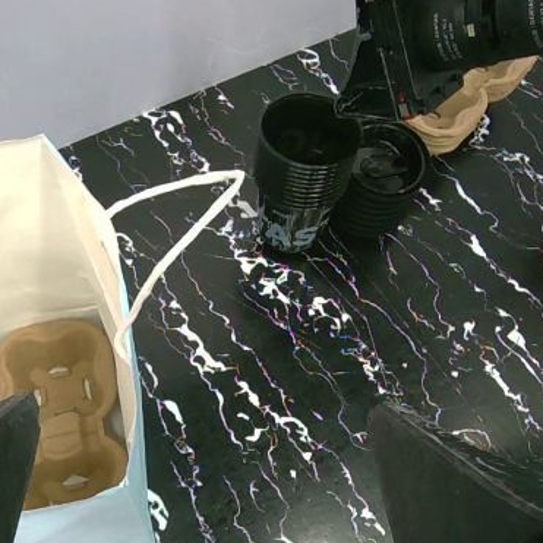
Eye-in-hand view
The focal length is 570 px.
Query: how long is the black cup at (306,151) actually, not in the image
[a] 6.0 inches
[b] 3.9 inches
Result: [a]
Query: Estimate depth: the black cup at (306,151).
[a] 20.9 inches
[b] 13.1 inches
Result: [a]
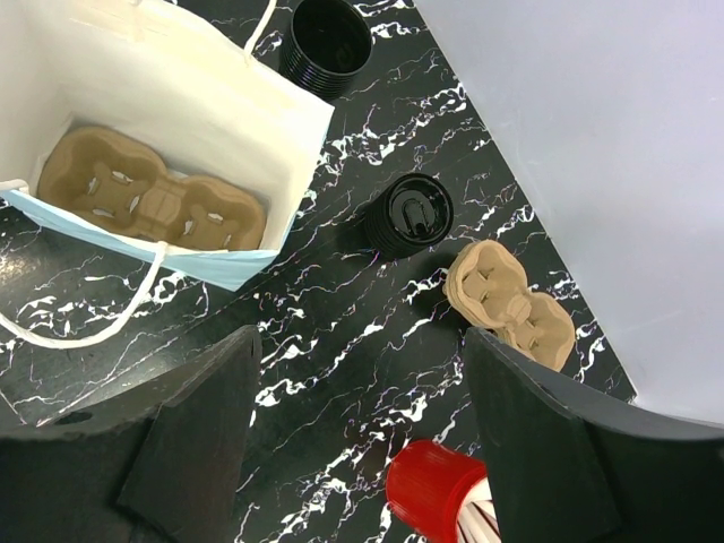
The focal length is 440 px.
Query: Estimate depth: the tan pulp cup carrier at (487,285).
[a] 100.7 inches
[b] 50.1 inches
[c] 24.9 inches
Result: [c]
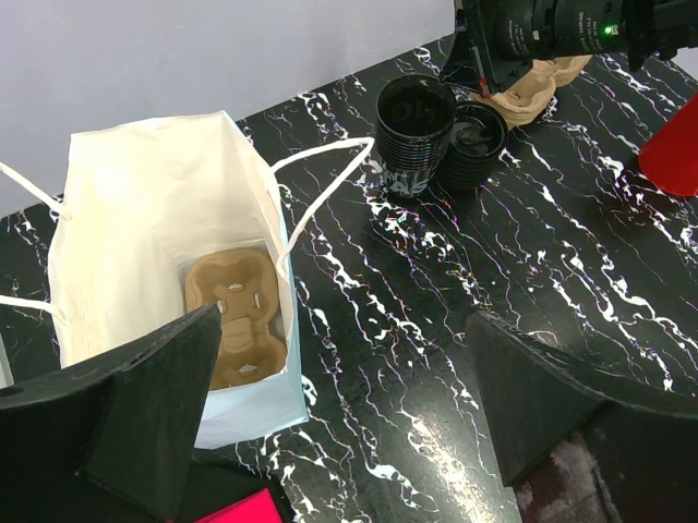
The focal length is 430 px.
Query: Estimate depth: the white bag at (166,193).
[a] 15.1 inches
[b] 10.5 inches
Result: [a]
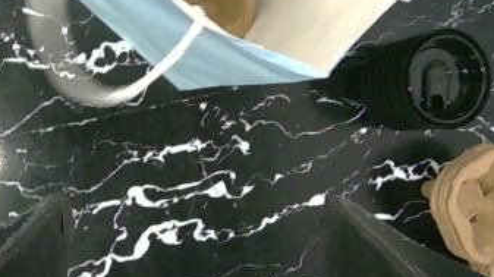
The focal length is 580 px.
Query: Estimate depth: the black cup at (422,82).
[a] 20.7 inches
[b] 5.8 inches
[c] 13.5 inches
[d] 8.9 inches
Result: [a]
